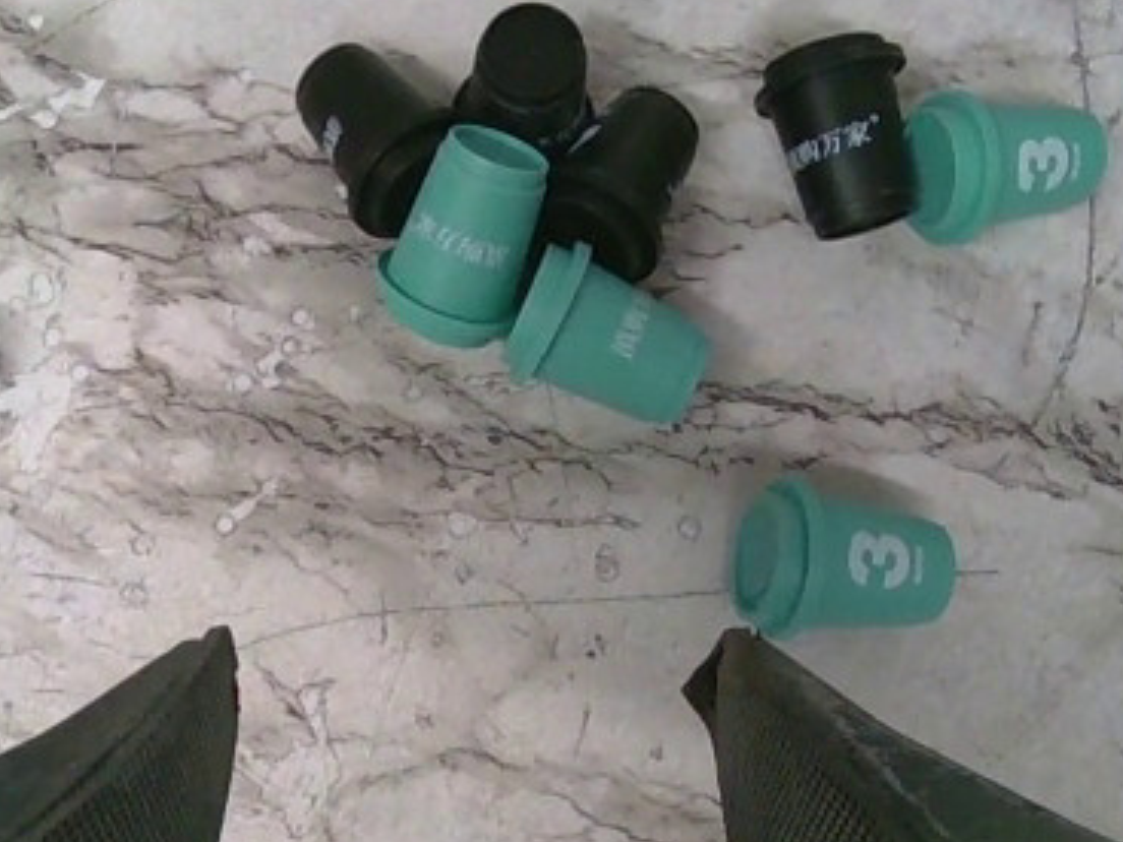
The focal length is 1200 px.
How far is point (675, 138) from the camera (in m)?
0.286
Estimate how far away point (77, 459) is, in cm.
29.4
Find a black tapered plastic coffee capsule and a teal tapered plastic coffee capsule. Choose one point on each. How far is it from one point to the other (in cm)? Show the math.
Black tapered plastic coffee capsule: at (828, 99), depth ≈ 28.3 cm
Teal tapered plastic coffee capsule: at (822, 562), depth ≈ 25.6 cm
Offset in the image plane ≈ 10.9 cm
Depth offset = 28.3 − 25.6 = 2.7 cm
Total distance = √(offset in the image plane² + depth offset²) = √(10.9² + 2.7²) = 11.2 cm
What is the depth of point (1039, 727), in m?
0.283
